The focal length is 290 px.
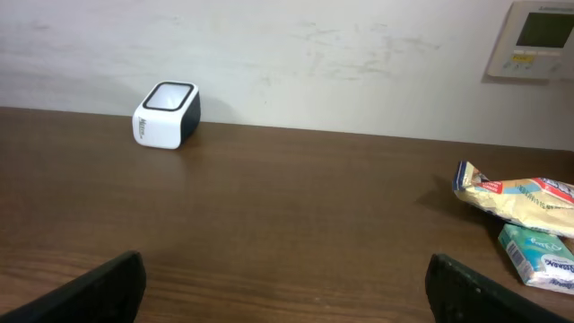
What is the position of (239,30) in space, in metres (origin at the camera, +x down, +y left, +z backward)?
(-0.245, 0.084, -0.548)

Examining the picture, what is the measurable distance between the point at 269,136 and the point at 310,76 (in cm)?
14.5

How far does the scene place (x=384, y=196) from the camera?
1.421 feet

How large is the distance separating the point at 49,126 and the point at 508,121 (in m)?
0.94

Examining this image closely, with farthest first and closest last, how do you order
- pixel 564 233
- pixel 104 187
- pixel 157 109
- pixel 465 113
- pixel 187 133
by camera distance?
pixel 465 113
pixel 187 133
pixel 157 109
pixel 104 187
pixel 564 233

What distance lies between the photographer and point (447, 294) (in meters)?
0.08

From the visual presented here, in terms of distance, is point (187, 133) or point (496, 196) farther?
point (187, 133)

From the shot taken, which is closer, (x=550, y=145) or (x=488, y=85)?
(x=488, y=85)

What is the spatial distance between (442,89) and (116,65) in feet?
2.18

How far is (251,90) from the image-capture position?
0.60 meters

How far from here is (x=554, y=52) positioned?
0.52m

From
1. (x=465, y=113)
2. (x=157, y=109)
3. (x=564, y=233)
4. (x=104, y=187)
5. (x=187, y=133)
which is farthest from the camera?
(x=465, y=113)

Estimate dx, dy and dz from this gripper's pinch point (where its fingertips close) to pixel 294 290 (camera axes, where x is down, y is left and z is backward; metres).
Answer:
(0.092, -0.010, -0.190)

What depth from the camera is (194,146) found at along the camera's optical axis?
0.54 meters

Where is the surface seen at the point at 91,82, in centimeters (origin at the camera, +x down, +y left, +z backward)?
(-16.6, 41.3, -62.0)

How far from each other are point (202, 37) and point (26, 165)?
36.6 cm

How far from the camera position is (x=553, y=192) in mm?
360

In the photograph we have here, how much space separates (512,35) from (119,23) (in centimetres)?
72.5

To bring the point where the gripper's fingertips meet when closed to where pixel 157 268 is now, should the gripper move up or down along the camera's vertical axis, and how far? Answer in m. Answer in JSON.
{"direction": "down", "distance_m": 0.077}

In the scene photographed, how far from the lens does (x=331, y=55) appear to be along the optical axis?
557 millimetres

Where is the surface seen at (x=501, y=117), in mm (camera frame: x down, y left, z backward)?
(-87, -446, -591)

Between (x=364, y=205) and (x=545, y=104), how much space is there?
1.538ft

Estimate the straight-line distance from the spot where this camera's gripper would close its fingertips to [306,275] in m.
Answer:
0.22

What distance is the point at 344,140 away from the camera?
59.9 centimetres

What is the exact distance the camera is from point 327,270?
12.15 inches

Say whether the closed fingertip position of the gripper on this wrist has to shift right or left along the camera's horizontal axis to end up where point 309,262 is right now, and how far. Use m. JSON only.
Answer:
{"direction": "right", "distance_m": 0.028}

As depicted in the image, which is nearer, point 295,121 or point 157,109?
point 157,109
